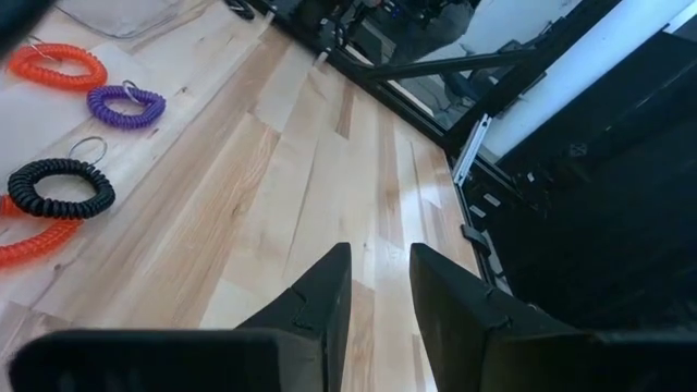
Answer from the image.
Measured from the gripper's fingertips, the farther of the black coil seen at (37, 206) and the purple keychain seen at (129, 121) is the purple keychain.
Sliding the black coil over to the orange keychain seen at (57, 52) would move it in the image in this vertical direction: up.
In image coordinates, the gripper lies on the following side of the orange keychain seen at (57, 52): right.
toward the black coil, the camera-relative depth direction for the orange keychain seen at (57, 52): closer
